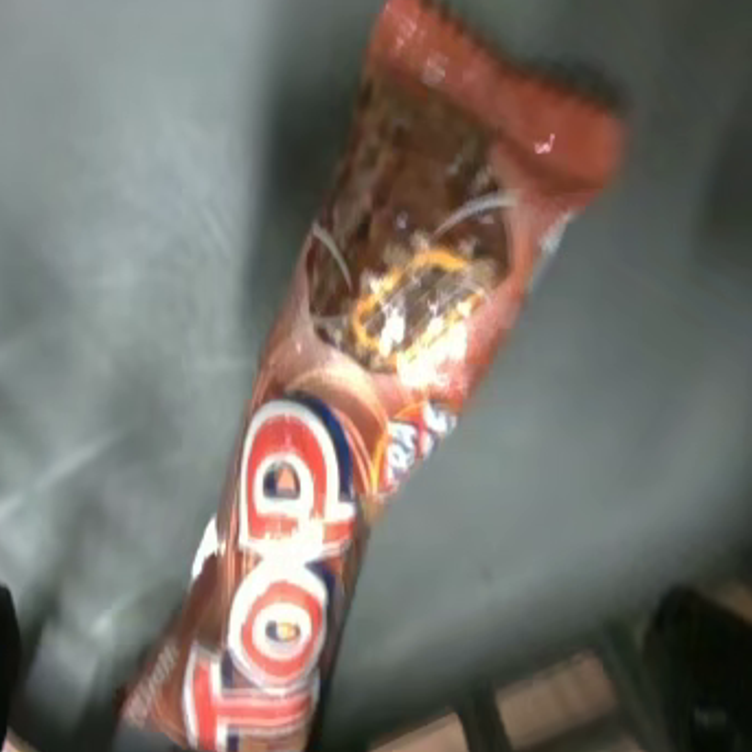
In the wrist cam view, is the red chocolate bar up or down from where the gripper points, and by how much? 2.1 inches up
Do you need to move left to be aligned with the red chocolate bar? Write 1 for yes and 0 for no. 0
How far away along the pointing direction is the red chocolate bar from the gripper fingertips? approximately 2.5 inches
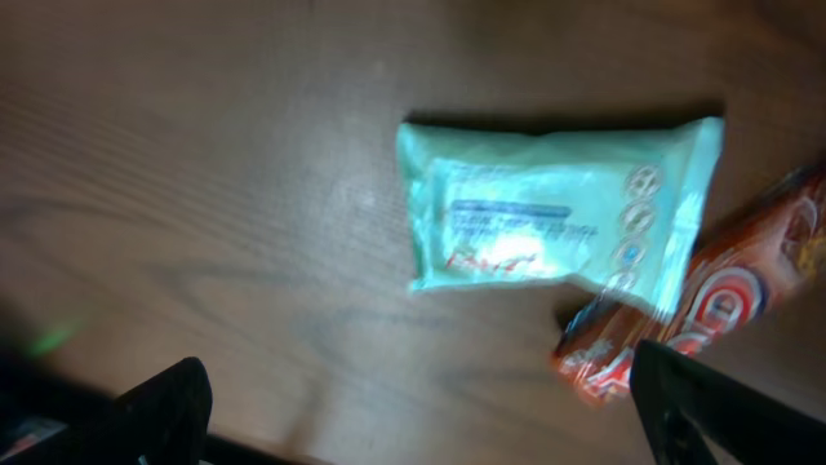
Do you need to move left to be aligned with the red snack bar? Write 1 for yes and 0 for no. 0
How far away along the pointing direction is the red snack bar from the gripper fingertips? approximately 3.3 inches
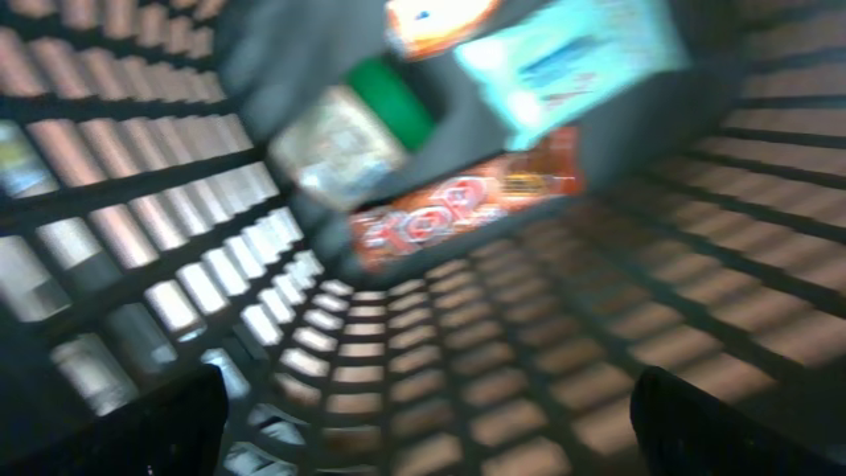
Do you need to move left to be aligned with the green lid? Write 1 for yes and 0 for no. 1
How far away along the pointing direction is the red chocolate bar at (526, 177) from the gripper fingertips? approximately 9.1 inches
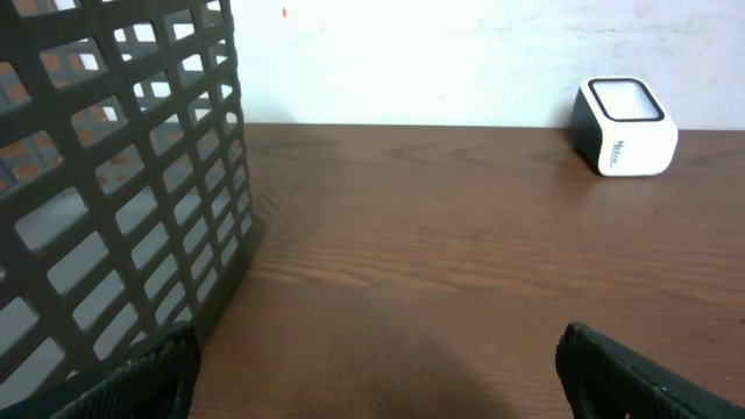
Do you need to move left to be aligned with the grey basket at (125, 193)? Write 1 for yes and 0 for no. 1
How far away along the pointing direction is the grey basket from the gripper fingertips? approximately 3.1 inches
